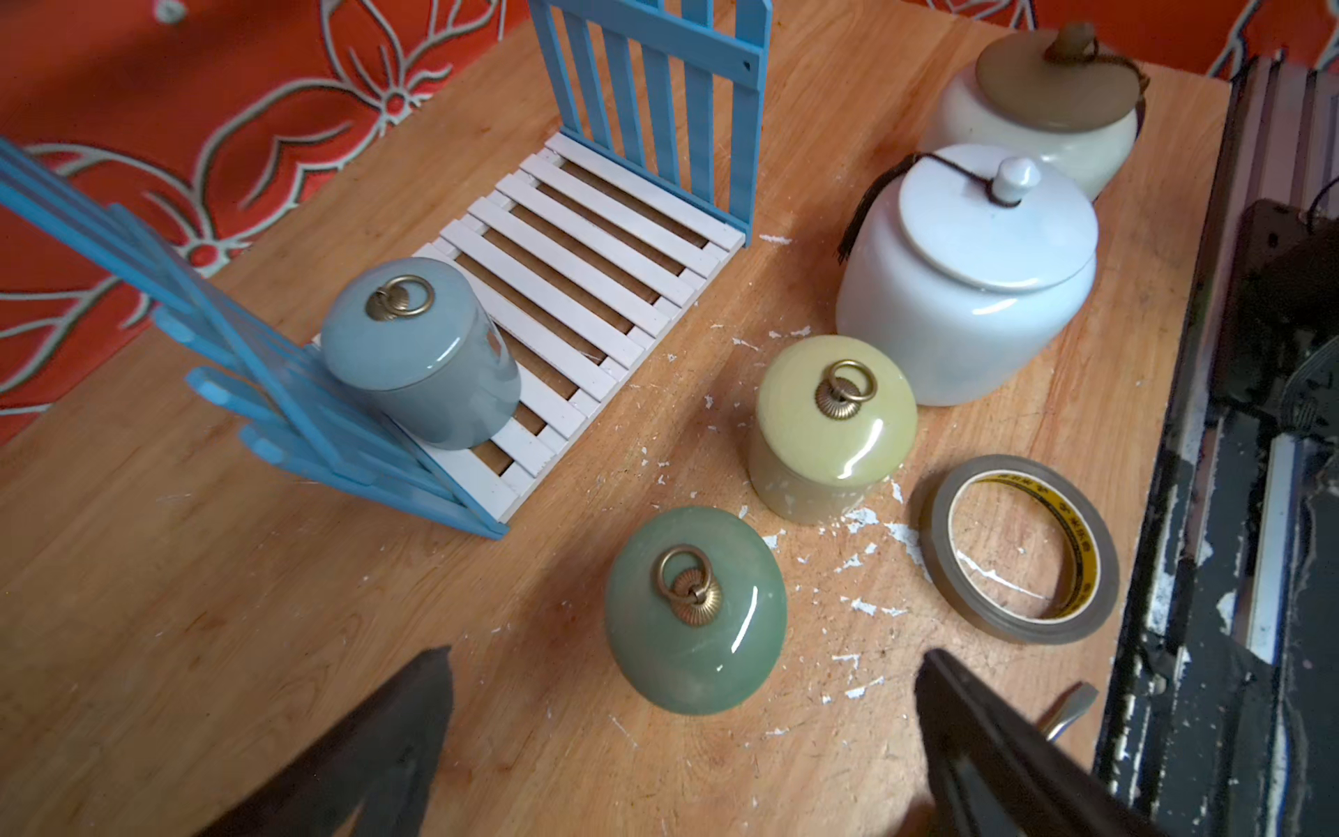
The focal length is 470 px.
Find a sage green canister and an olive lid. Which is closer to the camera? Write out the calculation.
Sage green canister: pixel (694, 597), depth ≈ 19.1 cm
Olive lid: pixel (1048, 77), depth ≈ 30.1 cm
Depths: 19.1 < 30.1
Closer to the camera: sage green canister
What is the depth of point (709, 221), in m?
0.388
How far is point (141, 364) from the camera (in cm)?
37.3
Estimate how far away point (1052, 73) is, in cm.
30.1
